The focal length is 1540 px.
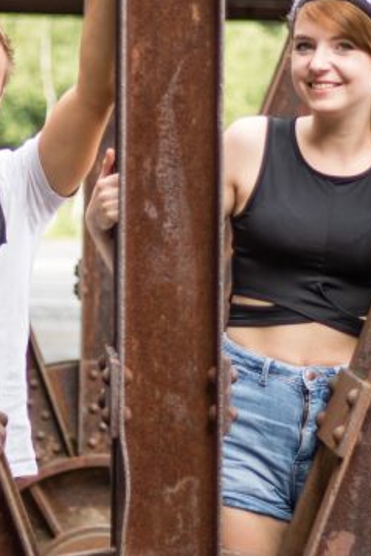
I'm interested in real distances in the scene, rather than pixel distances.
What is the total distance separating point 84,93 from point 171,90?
49 centimetres

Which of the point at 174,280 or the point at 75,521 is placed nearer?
the point at 174,280

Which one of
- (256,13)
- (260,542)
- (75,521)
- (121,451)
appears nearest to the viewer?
(121,451)

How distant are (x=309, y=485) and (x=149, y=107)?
82 centimetres

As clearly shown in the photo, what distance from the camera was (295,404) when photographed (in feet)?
10.7

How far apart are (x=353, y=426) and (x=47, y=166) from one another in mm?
987

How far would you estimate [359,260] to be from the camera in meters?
3.23

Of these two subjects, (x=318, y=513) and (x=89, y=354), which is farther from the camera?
(x=89, y=354)

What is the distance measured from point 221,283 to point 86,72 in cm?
60

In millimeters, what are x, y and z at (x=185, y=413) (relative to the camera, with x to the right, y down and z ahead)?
(0, 229, 2613)

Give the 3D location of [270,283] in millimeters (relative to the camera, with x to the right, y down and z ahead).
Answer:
(183, 11, 3301)

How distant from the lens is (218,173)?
2.57 m

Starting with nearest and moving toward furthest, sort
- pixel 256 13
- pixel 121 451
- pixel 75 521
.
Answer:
pixel 121 451 → pixel 75 521 → pixel 256 13

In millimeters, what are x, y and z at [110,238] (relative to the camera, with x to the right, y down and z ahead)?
(-139, -74, 2868)

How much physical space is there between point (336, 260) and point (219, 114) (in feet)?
2.49

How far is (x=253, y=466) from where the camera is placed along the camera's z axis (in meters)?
3.30

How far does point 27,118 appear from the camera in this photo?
192 feet

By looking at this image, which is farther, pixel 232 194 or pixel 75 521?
pixel 75 521

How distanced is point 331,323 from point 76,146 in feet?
2.15

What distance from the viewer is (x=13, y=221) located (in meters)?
3.36

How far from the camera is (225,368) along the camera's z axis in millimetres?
2602

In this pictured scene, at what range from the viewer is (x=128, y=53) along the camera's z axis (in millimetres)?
2551

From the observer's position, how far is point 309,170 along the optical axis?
131 inches
